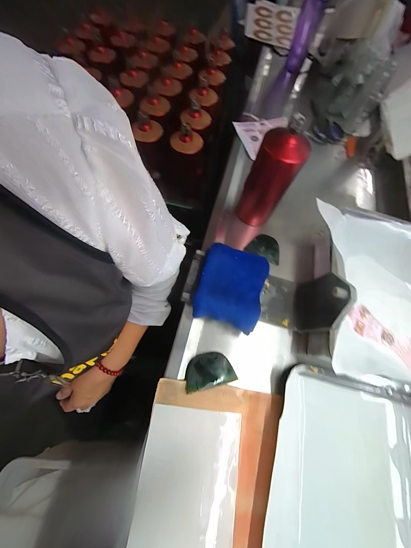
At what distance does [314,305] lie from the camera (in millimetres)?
349

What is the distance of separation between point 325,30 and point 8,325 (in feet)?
3.450

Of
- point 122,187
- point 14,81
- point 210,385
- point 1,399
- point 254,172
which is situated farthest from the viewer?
point 1,399

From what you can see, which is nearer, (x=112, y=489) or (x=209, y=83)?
(x=209, y=83)

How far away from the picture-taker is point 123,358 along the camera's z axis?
1.180ft

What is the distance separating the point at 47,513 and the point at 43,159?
3.297 ft

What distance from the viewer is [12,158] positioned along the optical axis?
9.6 centimetres

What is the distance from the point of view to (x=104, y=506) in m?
0.614

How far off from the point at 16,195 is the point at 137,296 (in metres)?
0.244

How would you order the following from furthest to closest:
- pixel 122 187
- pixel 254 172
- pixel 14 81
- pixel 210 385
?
pixel 254 172 > pixel 210 385 > pixel 122 187 > pixel 14 81

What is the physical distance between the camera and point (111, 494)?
25.07 inches

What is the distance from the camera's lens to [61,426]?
0.807 m

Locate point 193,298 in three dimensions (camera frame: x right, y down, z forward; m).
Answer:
(-0.022, 0.044, 0.350)

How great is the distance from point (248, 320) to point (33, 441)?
3.378ft

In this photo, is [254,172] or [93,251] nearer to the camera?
[93,251]

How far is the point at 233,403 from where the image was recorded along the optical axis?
33.2 centimetres

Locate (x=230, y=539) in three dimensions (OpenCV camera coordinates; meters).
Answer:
(0.035, 0.375, 0.273)

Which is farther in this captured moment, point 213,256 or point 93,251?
point 213,256

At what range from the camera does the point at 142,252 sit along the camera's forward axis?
200 mm

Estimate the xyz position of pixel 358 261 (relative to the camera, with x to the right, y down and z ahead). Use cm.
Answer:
(31.5, -2.5, 40.0)

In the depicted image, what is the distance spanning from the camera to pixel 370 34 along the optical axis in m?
0.588

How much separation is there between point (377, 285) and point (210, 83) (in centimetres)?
71.6

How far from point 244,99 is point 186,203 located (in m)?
0.402
